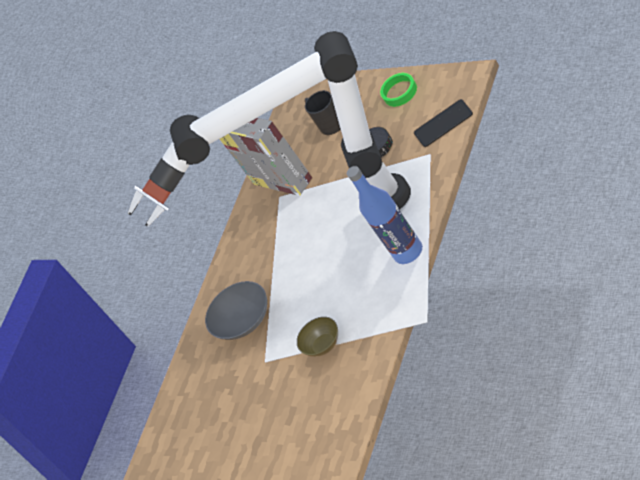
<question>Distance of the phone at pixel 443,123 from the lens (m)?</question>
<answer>That's 4.56 m.</answer>
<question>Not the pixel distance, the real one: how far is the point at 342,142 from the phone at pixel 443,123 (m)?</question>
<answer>~0.31 m</answer>
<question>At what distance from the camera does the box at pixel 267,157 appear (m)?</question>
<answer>About 4.55 m from the camera.</answer>
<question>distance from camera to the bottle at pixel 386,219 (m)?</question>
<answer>The depth is 4.23 m.</answer>
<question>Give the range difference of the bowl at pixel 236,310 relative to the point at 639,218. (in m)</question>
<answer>Approximately -0.78 m.</answer>
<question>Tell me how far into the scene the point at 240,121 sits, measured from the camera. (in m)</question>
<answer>Close to 4.25 m.</answer>
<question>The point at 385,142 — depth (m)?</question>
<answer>Depth: 4.58 m.</answer>
